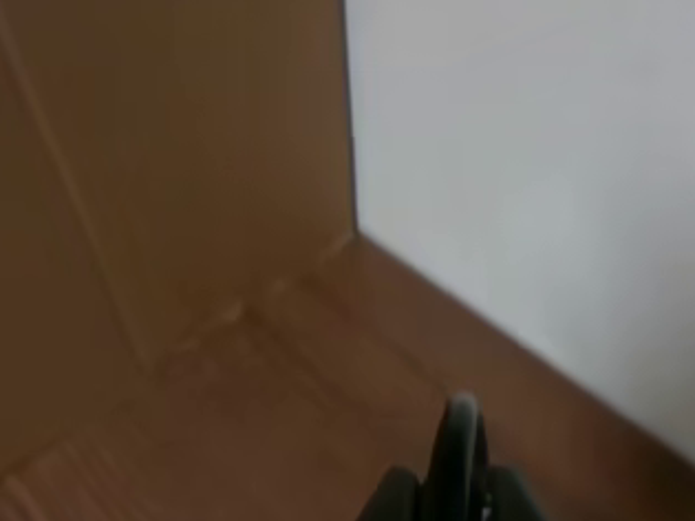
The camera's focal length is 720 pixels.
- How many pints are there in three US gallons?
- 24 pints
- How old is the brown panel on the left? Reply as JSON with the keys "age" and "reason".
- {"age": null, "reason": "The photo doesn't show how old the panel is."}
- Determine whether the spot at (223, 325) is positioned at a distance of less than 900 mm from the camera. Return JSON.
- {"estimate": true}
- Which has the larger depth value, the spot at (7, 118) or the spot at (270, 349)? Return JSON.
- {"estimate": "spot at (270, 349)"}
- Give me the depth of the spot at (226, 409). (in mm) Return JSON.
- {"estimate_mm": 572}
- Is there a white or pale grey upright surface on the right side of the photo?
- Yes, a pale upright surface fills the upper right of the photo.
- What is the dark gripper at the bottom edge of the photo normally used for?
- It is normally used for grasping and holding things.
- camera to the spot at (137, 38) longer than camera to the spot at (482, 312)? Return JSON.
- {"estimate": false}
